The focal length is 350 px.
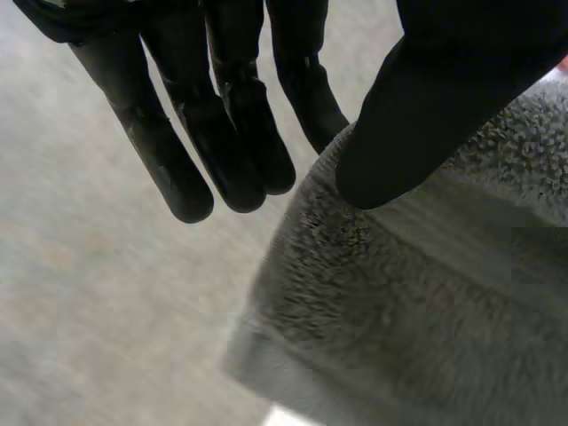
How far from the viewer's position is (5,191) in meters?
0.540

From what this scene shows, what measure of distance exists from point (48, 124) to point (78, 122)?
0.045m

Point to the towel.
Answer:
(426, 302)

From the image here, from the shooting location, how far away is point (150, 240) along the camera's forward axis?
0.587 m

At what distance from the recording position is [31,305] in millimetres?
536

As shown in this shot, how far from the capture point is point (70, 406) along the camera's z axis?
1.763ft

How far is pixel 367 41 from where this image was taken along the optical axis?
720 millimetres

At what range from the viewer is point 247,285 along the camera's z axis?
61.9 cm

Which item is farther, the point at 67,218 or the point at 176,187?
the point at 67,218

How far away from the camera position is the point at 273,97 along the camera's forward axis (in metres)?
0.663

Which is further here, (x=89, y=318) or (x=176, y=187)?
(x=89, y=318)

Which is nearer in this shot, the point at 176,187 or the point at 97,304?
the point at 176,187

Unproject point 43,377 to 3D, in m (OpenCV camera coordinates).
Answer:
(-0.372, 0.249, 0.532)

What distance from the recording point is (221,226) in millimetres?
618

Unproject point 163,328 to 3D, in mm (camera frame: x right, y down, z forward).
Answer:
(-202, 189, 580)

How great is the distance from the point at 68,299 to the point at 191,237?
0.697 feet

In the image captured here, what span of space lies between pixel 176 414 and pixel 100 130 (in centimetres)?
48.9

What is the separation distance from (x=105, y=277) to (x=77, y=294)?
0.156 feet
